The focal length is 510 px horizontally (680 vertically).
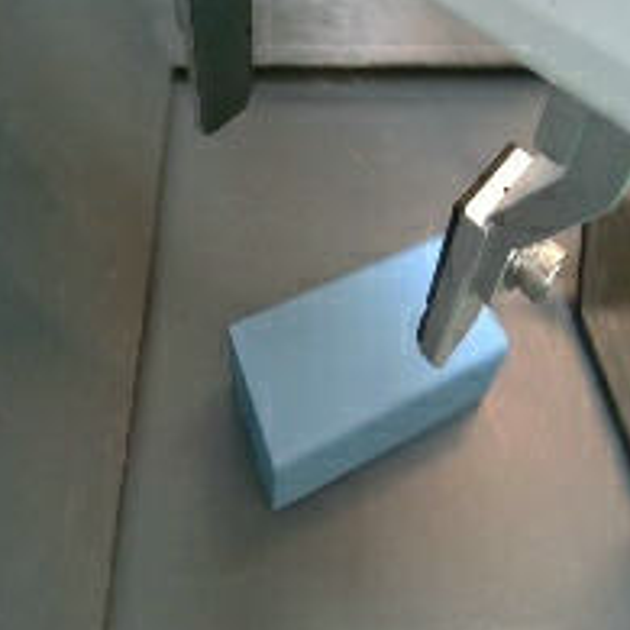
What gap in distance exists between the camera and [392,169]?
0.956 feet

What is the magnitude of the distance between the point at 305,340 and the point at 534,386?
11.0cm

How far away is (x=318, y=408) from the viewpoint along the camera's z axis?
0.182 meters

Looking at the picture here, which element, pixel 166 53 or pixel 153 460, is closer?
pixel 153 460

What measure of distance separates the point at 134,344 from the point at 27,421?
5.6cm

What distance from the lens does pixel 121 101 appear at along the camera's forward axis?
0.834 ft

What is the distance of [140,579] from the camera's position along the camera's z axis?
0.179 metres

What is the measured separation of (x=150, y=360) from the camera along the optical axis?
0.220 meters

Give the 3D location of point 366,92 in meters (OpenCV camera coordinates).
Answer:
(0.033, -0.107, 0.325)

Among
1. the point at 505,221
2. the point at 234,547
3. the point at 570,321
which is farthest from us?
the point at 570,321

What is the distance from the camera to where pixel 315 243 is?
0.261 metres

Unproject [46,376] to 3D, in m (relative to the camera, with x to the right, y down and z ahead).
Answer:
(-0.095, 0.016, 0.173)

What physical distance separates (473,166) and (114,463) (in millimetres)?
228

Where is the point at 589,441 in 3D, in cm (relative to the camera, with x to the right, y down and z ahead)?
(11.7, 4.0, 22.2)

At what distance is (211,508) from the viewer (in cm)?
19.3

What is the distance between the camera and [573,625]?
18.6 cm

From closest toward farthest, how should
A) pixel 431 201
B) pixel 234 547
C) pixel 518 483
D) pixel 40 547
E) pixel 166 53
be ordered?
1. pixel 40 547
2. pixel 234 547
3. pixel 518 483
4. pixel 431 201
5. pixel 166 53

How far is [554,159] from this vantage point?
97 mm

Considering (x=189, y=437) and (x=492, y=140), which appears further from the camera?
(x=492, y=140)

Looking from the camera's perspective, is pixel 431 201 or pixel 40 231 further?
pixel 431 201

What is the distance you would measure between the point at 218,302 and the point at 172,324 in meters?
0.023

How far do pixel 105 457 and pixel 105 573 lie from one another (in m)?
0.031

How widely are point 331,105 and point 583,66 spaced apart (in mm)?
264
